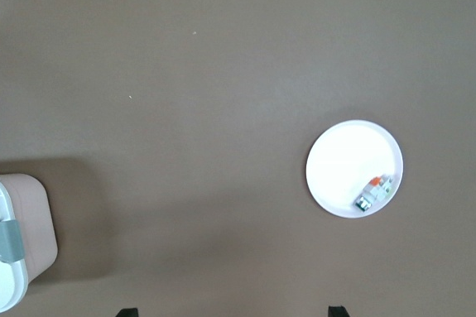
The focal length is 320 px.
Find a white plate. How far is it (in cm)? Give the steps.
Pixel: (339, 154)
Edges: (354, 120), (354, 218)
Size in the image = 218 - 120 = 98 px
True size ~ 18.6 cm
Distance = focal length * true size / size in the image = 320 * 18.6 / 98 = 60.7 cm
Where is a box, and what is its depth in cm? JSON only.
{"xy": [4, 271], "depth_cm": 49.2}
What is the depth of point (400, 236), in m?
0.648
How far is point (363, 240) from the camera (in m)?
0.649
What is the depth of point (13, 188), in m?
0.527
